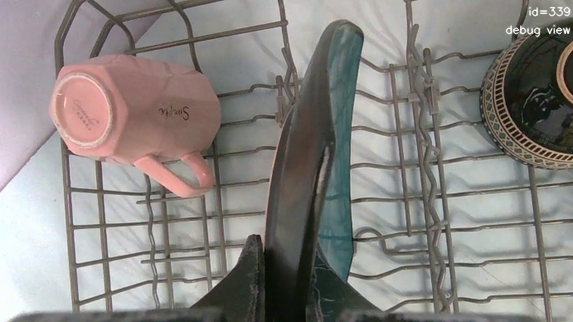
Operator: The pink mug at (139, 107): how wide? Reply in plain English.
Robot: The pink mug at (139, 107): about 8.1 cm.
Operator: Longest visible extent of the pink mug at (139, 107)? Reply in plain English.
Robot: I'd say 12.1 cm.
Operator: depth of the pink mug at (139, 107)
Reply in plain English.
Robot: Depth: 23.0 cm.
